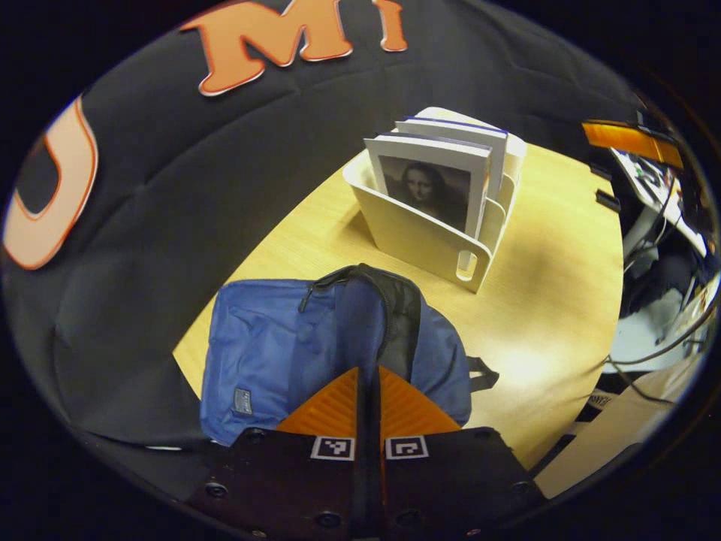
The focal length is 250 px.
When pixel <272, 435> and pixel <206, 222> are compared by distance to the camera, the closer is pixel <272, 435>.
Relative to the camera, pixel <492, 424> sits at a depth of 9.1 in.
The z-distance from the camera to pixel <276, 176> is 17.1 in.
